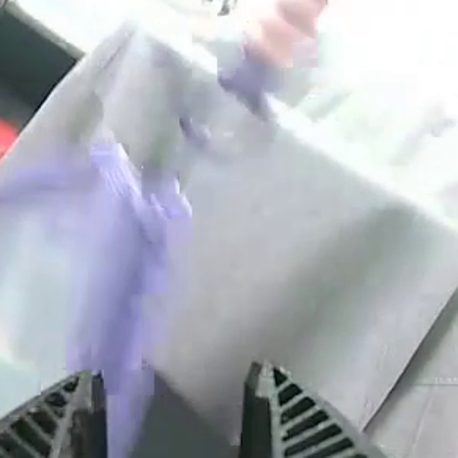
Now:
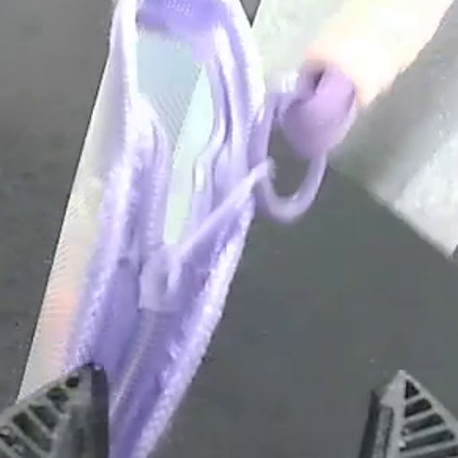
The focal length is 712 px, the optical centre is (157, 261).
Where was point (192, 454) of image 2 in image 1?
out of view
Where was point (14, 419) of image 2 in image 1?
on the gripper
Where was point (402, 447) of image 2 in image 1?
on the gripper
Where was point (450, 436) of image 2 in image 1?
on the gripper
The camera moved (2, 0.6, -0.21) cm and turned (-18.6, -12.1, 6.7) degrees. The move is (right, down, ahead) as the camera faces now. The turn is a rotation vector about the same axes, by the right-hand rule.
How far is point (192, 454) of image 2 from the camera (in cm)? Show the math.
Same point in image 1: out of view, so can't triangulate
Depth ≈ 32.7 cm
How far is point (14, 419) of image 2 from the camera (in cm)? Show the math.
Same point in image 1: it moves with the camera, so can't triangulate
Depth ≈ 11.6 cm
